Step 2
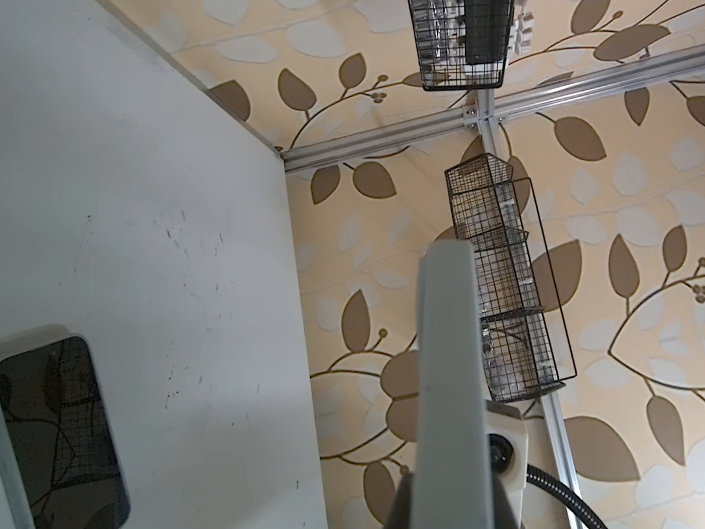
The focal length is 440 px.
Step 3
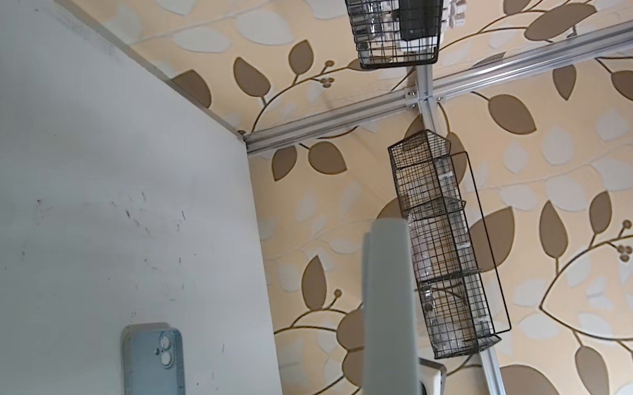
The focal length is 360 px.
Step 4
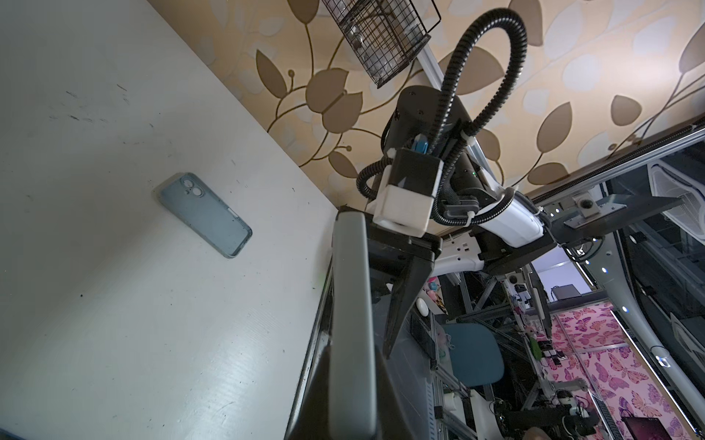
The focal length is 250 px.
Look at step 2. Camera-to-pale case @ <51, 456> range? About 361 millimetres from the camera.
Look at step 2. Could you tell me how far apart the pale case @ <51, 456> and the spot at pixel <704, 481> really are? 845 millimetres
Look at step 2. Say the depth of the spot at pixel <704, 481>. 613 millimetres.
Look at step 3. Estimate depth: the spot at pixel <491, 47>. About 691 millimetres.
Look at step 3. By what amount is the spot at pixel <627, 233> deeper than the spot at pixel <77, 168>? About 153 millimetres.
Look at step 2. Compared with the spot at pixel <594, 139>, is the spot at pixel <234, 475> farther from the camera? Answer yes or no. no
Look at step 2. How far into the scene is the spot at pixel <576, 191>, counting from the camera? Depth: 753 millimetres.
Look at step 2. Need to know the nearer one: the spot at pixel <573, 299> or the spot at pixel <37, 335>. The spot at pixel <37, 335>, it seems.
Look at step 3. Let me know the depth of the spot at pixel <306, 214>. Roughly 833 millimetres.
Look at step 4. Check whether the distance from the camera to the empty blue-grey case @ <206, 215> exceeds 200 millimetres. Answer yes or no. yes
